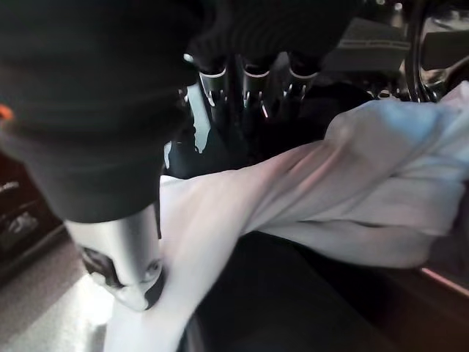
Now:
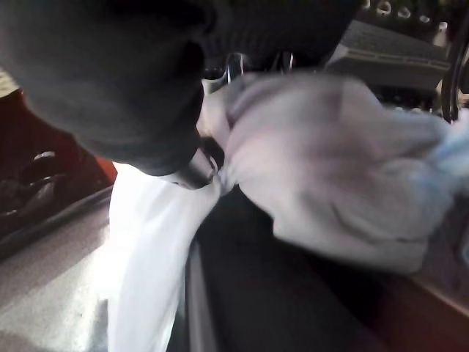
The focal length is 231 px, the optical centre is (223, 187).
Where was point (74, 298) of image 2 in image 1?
[61, 339]
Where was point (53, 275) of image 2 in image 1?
[34, 316]
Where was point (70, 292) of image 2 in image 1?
[56, 332]
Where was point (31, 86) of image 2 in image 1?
on the gripper
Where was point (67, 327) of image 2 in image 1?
out of view
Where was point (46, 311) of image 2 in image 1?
out of view
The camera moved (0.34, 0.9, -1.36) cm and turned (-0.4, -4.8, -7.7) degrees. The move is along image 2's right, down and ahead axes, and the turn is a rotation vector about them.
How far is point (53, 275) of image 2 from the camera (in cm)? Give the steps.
In image 1: (34, 316)
Lens distortion: small
With the camera's turn undone = (34, 316) rotated by (0.4, 4.8, 7.7) degrees = (51, 282)
Shift in y = 282 − 275 = 7 px, too small to triangulate
Depth ≈ 40.4 cm
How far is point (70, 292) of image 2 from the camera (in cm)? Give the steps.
In image 1: (56, 332)
Lens distortion: small
With the camera's turn undone = (56, 332) rotated by (0.4, 4.8, 7.7) degrees = (68, 301)
Shift in y = 301 − 292 = 9 px, too small to triangulate
Depth ≈ 39.2 cm
